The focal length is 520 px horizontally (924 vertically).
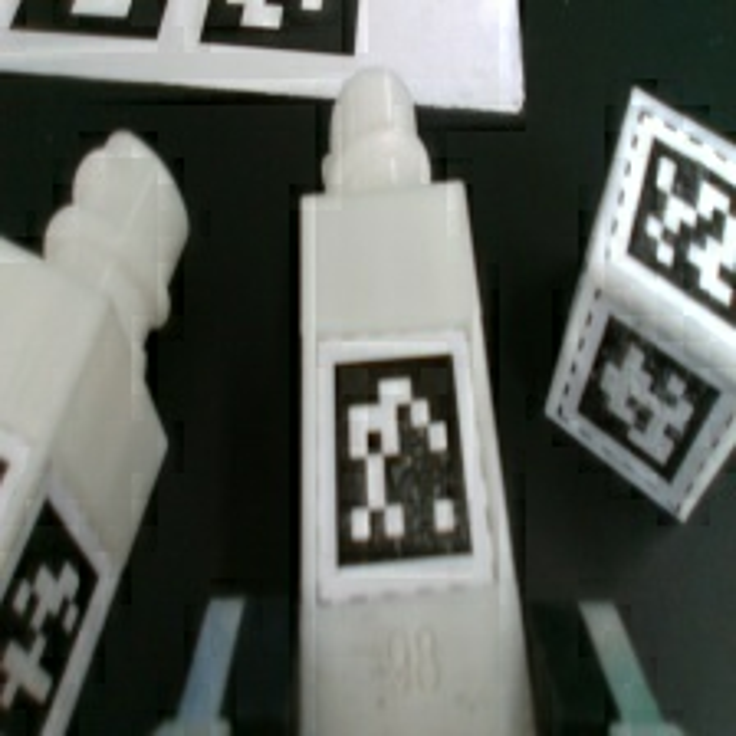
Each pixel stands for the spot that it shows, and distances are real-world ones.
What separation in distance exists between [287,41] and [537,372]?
0.307ft

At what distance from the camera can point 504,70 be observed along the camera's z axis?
0.505 feet

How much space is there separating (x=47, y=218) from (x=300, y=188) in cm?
6.6

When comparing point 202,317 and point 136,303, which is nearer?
point 136,303

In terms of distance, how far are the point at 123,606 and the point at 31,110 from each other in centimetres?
9.6

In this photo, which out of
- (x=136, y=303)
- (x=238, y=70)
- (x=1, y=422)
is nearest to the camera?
(x=1, y=422)

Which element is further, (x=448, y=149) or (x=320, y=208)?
(x=448, y=149)

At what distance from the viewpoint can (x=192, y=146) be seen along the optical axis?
0.475 feet

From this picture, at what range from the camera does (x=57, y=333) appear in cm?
8.9

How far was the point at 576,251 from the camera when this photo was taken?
0.132 m

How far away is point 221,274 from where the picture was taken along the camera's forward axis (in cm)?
13.0

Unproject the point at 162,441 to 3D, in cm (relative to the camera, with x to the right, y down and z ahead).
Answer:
(-4.5, 1.0, 11.1)

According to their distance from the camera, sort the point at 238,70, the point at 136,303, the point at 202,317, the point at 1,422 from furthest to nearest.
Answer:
the point at 238,70
the point at 202,317
the point at 136,303
the point at 1,422

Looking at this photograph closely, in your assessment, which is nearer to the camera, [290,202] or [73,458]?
[73,458]

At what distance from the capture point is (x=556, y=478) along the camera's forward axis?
11.2cm

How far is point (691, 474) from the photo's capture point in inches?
3.96

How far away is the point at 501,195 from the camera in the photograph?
0.138 metres

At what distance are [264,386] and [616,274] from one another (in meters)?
0.074

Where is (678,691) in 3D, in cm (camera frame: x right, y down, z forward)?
(5.8, 3.5, 9.8)

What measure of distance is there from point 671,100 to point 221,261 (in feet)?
0.422

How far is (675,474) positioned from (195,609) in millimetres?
96

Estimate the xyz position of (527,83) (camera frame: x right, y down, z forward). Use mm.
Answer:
(45, -46, 152)

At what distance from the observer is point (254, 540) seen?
0.108 m
